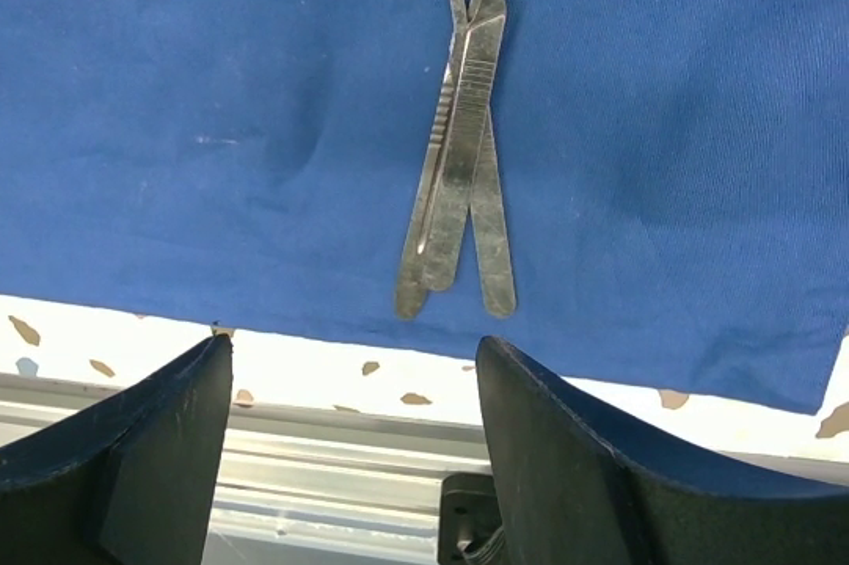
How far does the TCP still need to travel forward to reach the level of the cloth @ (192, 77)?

About 8.5 centimeters.

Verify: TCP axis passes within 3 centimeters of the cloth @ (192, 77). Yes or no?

No.

